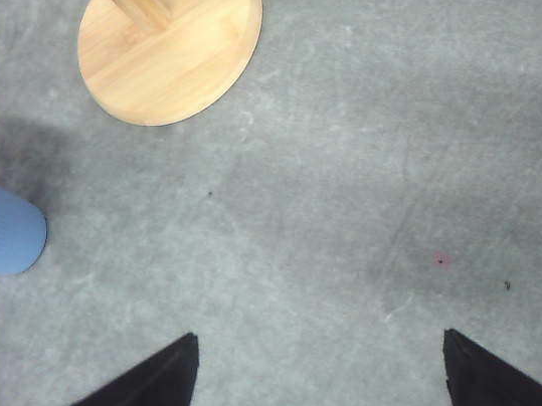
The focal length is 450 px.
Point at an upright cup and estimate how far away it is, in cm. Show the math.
Location: (11, 244)
Endpoints: (18, 196), (18, 272)
Apparent size = 272 - 196 = 76 px
Real size ≈ 5.5 cm
Depth = focal length · real size / apparent size = 450 · 5.5 / 76 = 32.6 cm
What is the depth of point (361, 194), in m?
0.282
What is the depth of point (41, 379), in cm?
31.5
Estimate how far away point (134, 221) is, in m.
0.320
